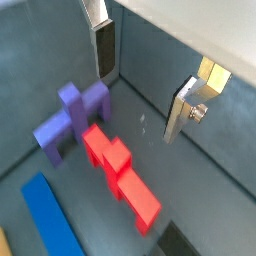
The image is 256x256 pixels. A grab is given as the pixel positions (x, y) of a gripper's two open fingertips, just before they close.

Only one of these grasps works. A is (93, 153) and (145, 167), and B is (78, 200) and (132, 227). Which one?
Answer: A

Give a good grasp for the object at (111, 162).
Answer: [[99, 183], [131, 148]]

